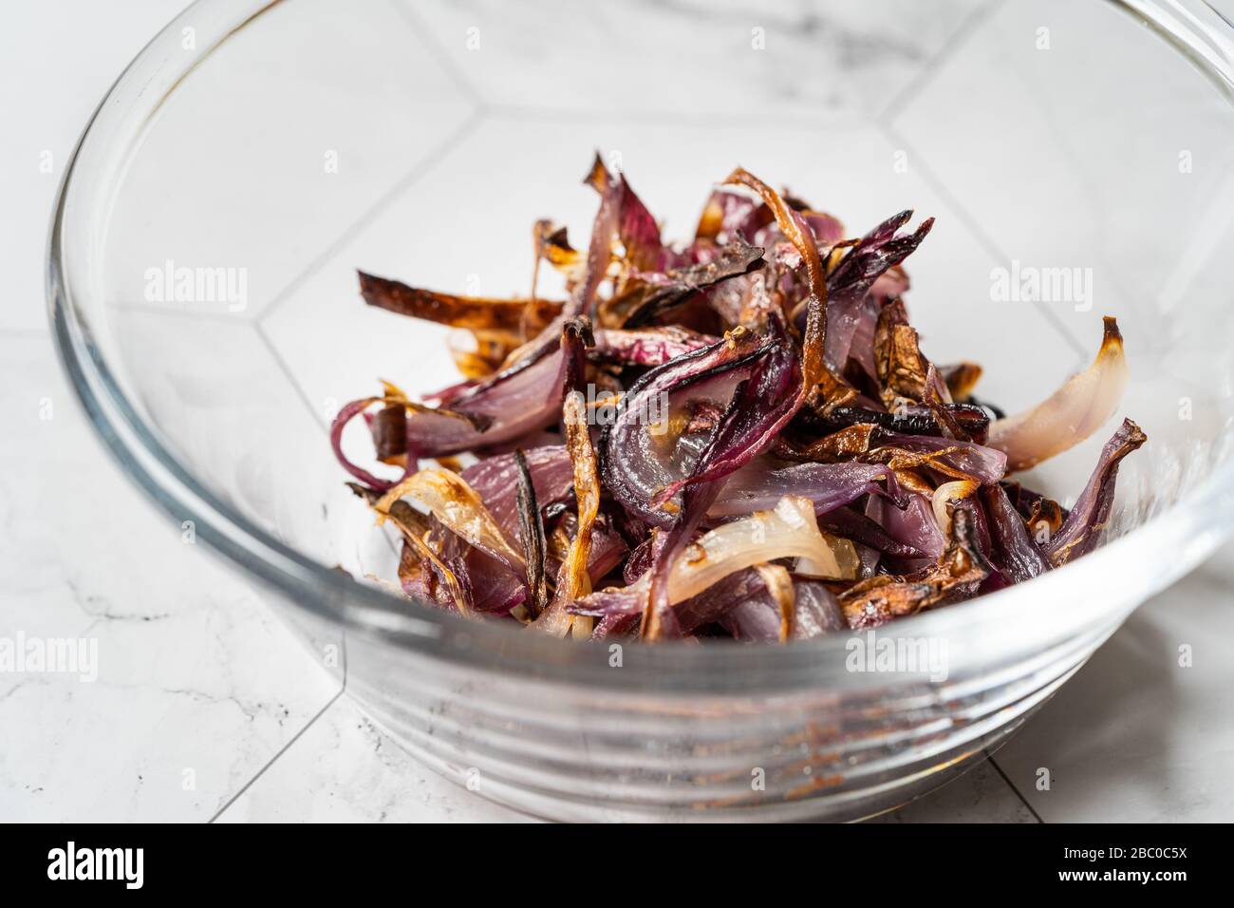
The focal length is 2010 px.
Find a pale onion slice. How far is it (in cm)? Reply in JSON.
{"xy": [583, 534], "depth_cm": 30.9}
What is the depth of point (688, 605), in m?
0.301
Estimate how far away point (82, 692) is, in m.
0.357
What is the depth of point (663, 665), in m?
0.265
